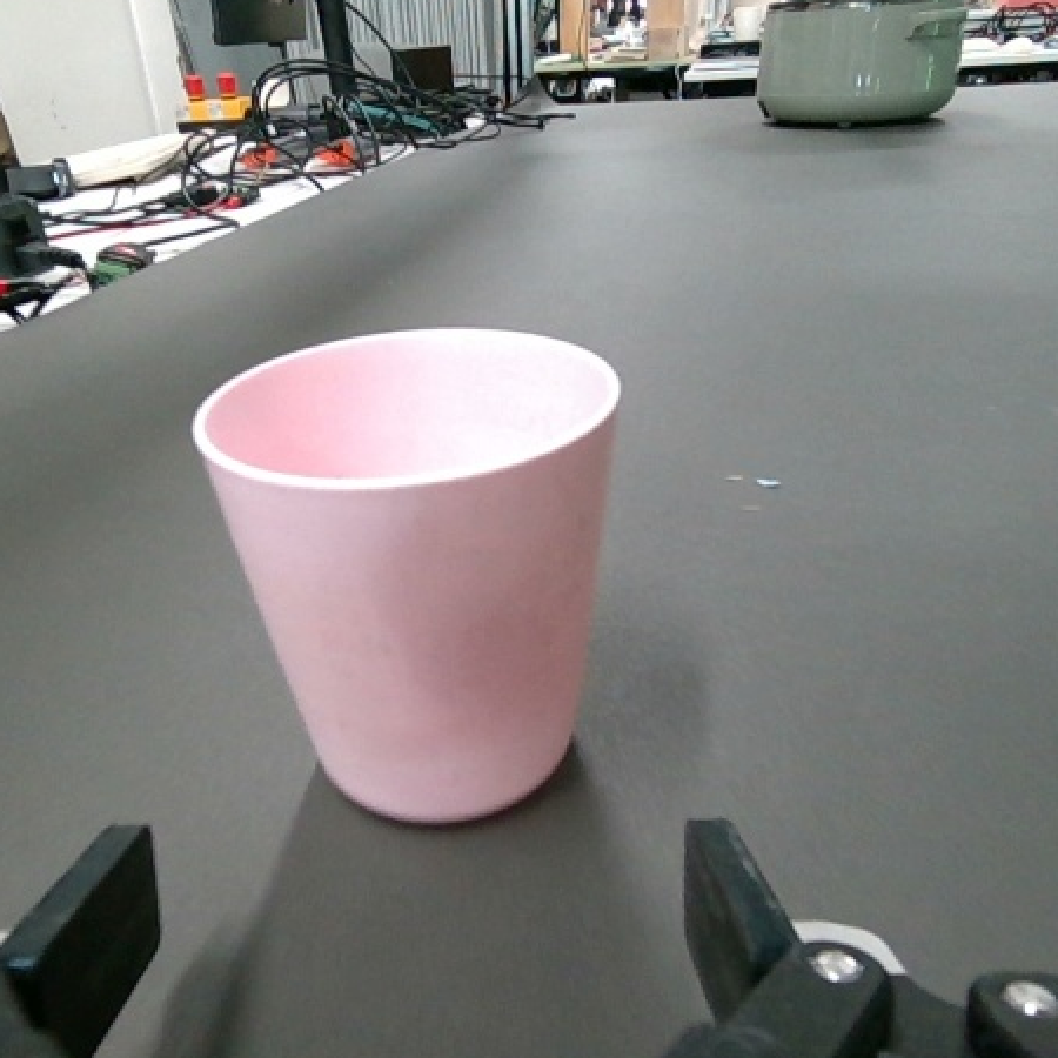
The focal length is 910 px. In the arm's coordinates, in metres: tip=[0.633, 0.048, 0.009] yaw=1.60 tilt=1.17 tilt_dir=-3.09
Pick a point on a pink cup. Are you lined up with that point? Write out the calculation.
Pink cup: pixel (410, 480)
Where the gripper would land if it went straight down: (425, 883)
Error right in the picture ≈ 0.006 m
Error up in the picture ≈ 0.005 m
Picture right, in the arm's axes = (cos(yaw), sin(yaw)) = (cos(1.60), sin(1.60)) = (-0.029, 1.000)
Picture up, in the arm's axes = (-sin(yaw), cos(yaw)) = (-1.000, -0.029)
Move = error right * picture right + error up * picture up = 0.006 * (-0.029, 1.000) + 0.005 * (-1.000, -0.029) = (-0.005, 0.006) m
New position = tip + move = (0.633, 0.048) + (-0.005, 0.006) = (0.628, 0.054) m
Distance to move = sqrt((-0.005)^2 + 0.006^2) = 0.008 m
Lined up (within 0.02 m)? 0.008 < 0.02, so yes
